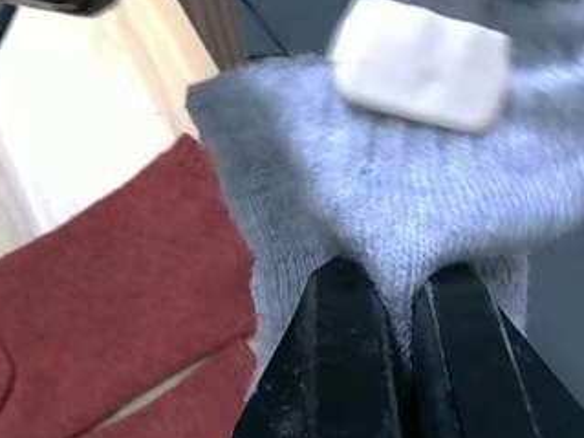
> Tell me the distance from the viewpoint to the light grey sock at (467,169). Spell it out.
Four inches.
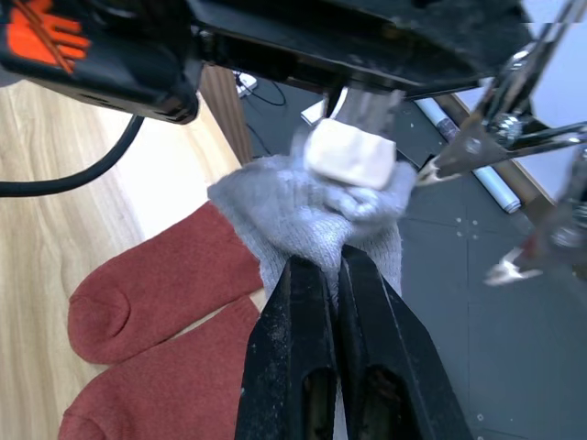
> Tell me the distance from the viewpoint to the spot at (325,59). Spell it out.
Three inches.
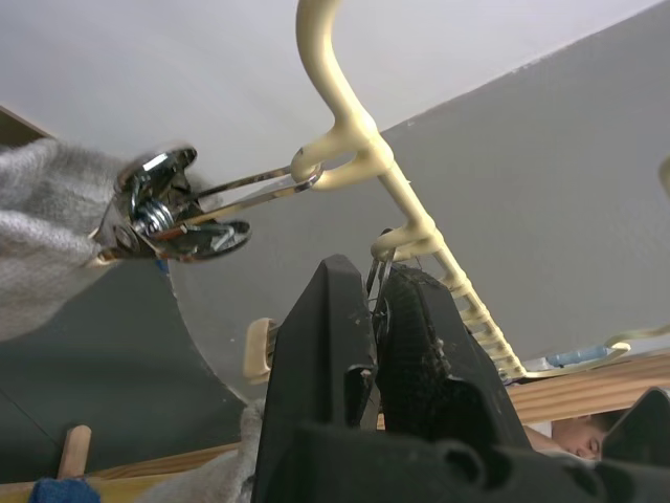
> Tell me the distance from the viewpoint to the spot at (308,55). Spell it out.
Three inches.
